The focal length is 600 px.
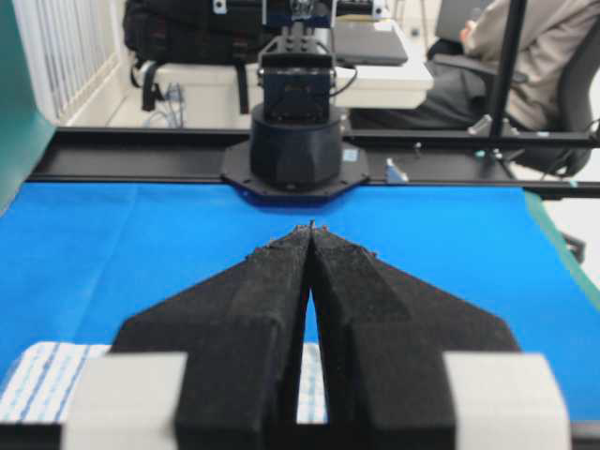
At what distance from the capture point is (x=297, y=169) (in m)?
0.738

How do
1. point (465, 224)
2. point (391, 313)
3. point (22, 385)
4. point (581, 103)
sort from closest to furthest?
point (391, 313)
point (22, 385)
point (465, 224)
point (581, 103)

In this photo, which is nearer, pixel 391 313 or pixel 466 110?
pixel 391 313

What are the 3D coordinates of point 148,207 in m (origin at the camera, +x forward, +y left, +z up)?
(0.770, 0.182, 0.017)

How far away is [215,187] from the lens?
82.1 cm

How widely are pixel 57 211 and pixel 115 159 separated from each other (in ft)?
0.496

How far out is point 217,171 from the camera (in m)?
0.847

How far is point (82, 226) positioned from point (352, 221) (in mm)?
332

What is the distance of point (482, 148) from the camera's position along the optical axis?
939 mm

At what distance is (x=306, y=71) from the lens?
26.41 inches

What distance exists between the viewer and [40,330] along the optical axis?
56.2cm

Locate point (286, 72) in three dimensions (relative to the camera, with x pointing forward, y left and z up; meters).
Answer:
(0.670, 0.003, 0.167)

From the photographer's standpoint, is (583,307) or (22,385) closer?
(22,385)

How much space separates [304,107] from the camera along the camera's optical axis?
27.65 inches

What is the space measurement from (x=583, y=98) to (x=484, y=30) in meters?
0.325

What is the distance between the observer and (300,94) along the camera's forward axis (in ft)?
2.265

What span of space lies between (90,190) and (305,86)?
334mm

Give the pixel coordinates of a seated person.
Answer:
[523, 53]
